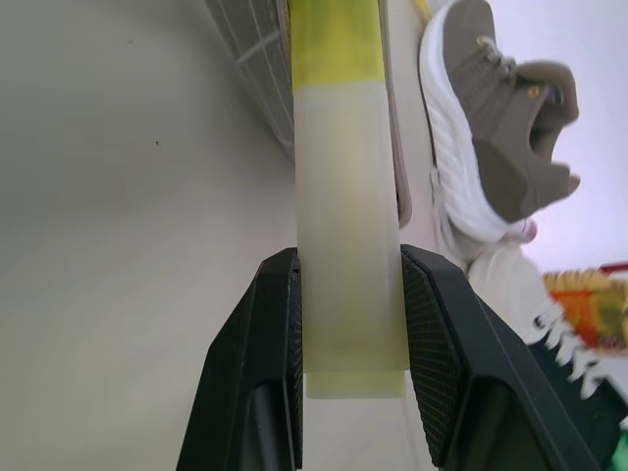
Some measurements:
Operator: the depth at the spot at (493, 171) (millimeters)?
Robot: 337 millimeters
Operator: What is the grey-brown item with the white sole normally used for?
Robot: It's worn on the foot for walking.
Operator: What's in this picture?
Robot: Two black gripper fingers sit either side of a translucent whitish bar with a yellow upper part, over a pale surface with a grey-brown shoe and a dark, white-laced shoe on the right.
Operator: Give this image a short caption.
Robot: A black two-finger gripper with a pale, yellow-topped bar between its jaws, near some shoes.
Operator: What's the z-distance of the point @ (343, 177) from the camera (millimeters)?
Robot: 92 millimeters
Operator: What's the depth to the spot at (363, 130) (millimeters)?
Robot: 93 millimeters
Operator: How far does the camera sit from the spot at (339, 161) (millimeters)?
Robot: 92 millimeters
